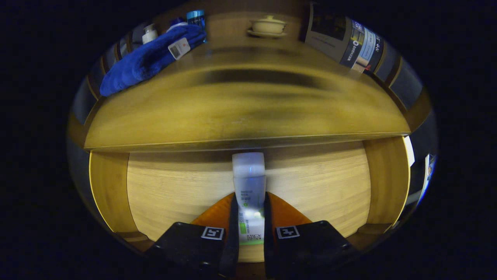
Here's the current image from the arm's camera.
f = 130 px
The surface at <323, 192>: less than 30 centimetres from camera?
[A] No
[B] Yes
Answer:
B
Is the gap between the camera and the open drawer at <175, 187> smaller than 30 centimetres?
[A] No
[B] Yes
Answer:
B
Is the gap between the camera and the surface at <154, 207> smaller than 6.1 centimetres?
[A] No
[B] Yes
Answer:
A
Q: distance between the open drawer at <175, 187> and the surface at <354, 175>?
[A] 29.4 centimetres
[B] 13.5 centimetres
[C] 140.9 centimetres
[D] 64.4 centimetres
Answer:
A
